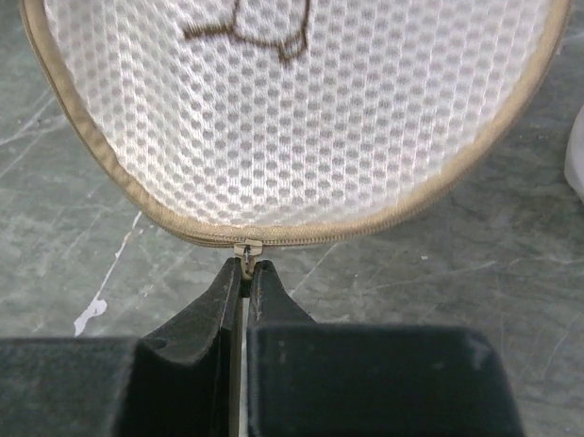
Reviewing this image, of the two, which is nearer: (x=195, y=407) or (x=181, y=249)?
(x=195, y=407)

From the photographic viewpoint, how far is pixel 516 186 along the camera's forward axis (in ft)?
0.979

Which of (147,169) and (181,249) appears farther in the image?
(181,249)

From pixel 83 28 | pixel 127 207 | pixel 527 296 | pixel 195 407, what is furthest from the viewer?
pixel 127 207

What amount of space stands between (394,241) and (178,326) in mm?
230

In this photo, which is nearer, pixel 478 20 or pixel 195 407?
pixel 195 407

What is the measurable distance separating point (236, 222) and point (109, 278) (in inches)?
8.39

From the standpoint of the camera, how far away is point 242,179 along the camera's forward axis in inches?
5.21

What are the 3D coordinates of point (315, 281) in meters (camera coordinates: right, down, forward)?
(0.016, 0.044, 0.289)

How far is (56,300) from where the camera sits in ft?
0.984

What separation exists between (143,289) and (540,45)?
10.70 inches

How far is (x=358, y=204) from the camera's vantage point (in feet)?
0.451

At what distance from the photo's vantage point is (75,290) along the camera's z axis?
0.301 m

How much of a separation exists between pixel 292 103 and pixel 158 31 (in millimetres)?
48

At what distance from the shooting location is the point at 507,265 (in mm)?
281

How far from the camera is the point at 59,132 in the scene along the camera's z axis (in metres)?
0.350

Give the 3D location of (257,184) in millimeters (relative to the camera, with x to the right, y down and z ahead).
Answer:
(-12, -11, 133)

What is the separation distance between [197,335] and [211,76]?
0.084 metres

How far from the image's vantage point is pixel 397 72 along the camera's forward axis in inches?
5.35

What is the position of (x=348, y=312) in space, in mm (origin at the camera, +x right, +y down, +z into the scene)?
(38, 64, 280)

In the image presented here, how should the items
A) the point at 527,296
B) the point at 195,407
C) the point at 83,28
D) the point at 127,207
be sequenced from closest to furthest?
1. the point at 195,407
2. the point at 83,28
3. the point at 527,296
4. the point at 127,207

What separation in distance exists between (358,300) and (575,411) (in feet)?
0.457

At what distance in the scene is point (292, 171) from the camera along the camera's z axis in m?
0.134
